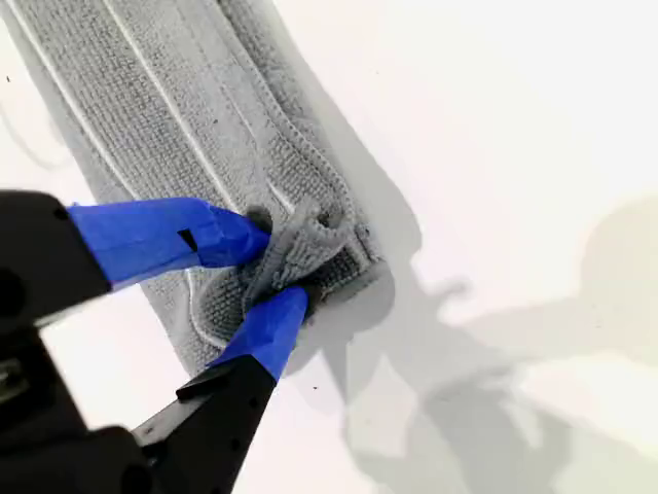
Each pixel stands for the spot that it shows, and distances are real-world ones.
how far apart the spot at x=172, y=144 and the spot at x=356, y=151
0.065 m
how far away is the spot at x=180, y=24 from the camera in this shot
0.159 m
I want to know how far the spot at x=172, y=144 is from the camera.
0.163 m
Find the distance between the spot at x=626, y=429 and the camera.
0.146 m
